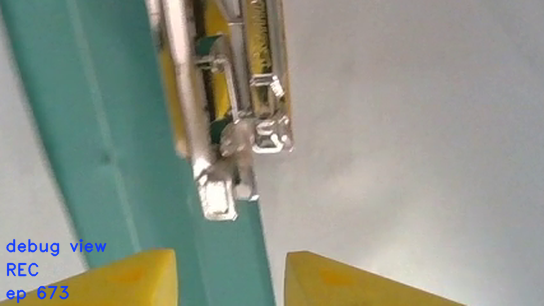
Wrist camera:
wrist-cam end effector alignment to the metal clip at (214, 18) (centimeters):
left 0.4; up 3.5
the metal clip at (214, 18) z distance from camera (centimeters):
11.9
